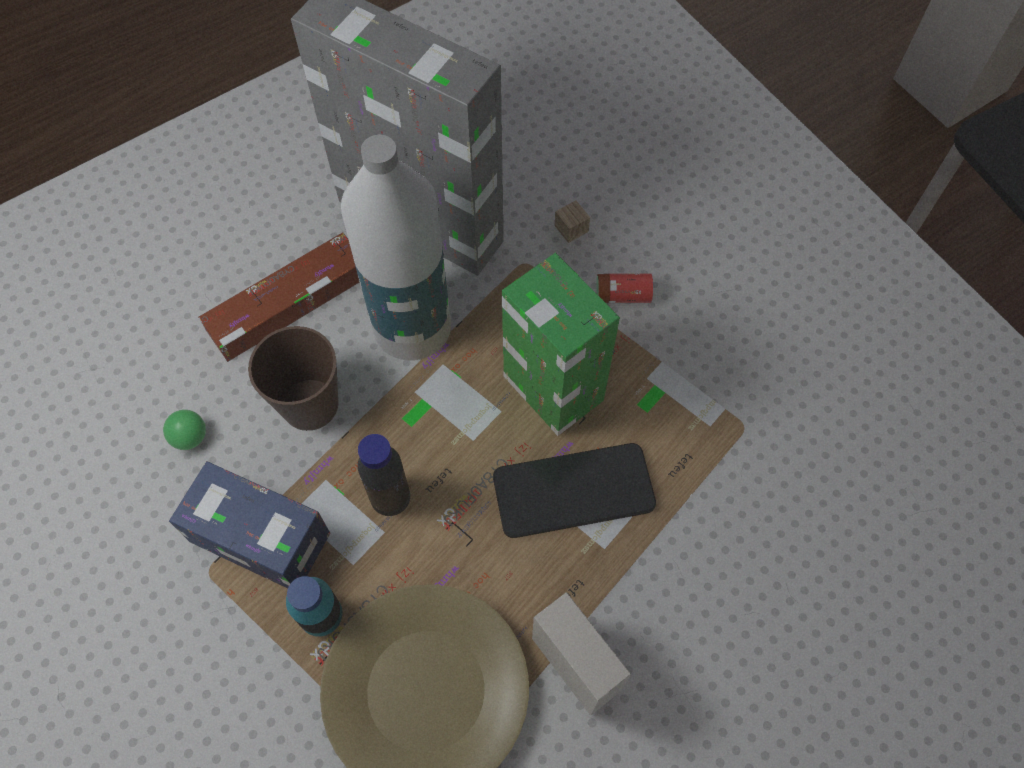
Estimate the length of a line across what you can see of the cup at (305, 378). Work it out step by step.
Physical span ≈ 10.5 cm
Endpoints: (264, 337), (336, 409)
Span in the image = √((336 − 264)² + (409 − 337)²) = 102 px
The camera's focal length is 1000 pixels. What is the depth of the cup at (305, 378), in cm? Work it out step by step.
Distance = focal length × physical span ÷ span in the image = 1000 × 10.5 ÷ 102 = 102.9 cm
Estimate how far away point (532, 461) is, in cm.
105.3
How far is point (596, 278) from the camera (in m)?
1.159
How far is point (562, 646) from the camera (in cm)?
88.2
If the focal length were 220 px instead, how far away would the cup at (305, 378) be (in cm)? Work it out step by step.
Distance = focal length × physical span ÷ span in the image = 220 × 10.5 ÷ 102 = 22.6 cm
